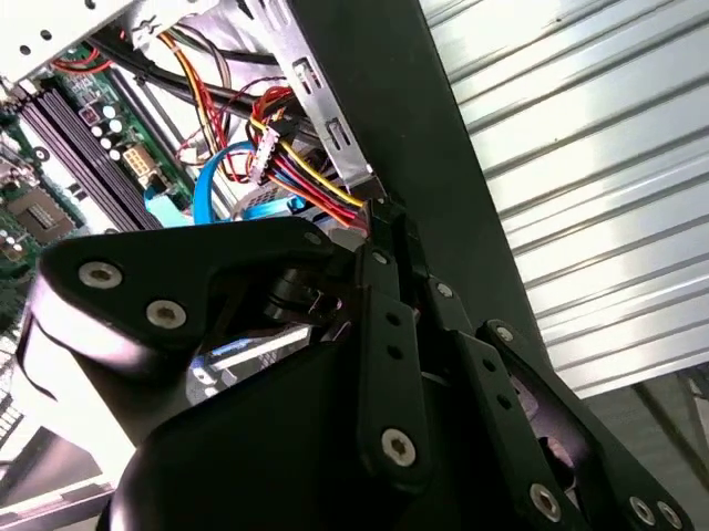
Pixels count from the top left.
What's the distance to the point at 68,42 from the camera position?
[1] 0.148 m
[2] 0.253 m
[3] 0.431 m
1
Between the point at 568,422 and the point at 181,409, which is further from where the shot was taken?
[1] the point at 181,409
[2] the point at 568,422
2
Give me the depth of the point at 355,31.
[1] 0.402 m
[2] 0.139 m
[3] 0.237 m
2
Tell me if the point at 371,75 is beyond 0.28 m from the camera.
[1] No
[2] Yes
1
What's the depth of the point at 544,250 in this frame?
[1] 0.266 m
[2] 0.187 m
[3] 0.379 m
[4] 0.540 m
3
